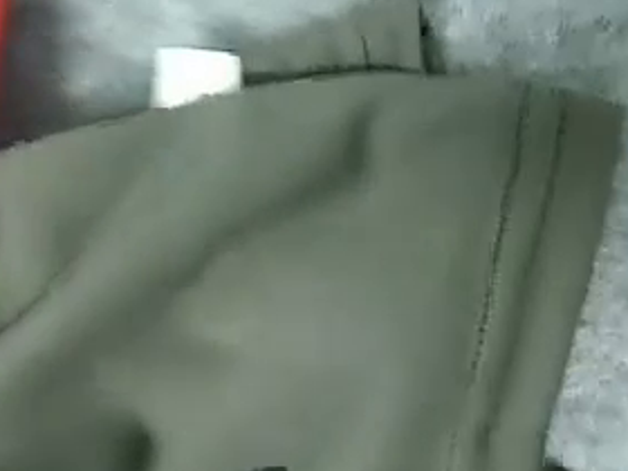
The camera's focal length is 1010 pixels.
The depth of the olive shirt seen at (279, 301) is 19 cm.
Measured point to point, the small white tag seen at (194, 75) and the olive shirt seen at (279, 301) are 5 cm apart.
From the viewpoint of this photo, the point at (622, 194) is 19 cm away.
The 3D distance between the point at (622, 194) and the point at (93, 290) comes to 10 cm.
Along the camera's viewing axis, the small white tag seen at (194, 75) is 20 cm out.
